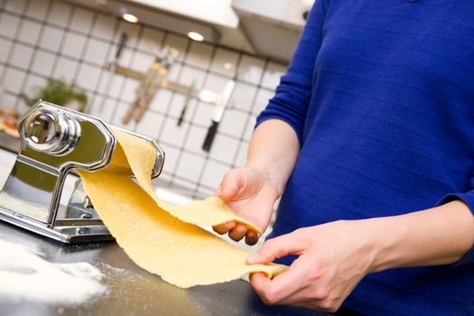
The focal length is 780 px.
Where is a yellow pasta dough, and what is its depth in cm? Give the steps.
Pixel: (165, 223)
Edges: (79, 171), (274, 275)
Size in the image = sqrt((274 - 79)**2 + (275 - 171)**2) = 221 px
Actual size ~ 30.0 cm
Depth = focal length * actual size / size in the image = 780 * 30.0 / 221 = 105.9 cm
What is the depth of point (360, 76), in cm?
137.7
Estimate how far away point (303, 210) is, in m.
1.390
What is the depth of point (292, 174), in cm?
144.8
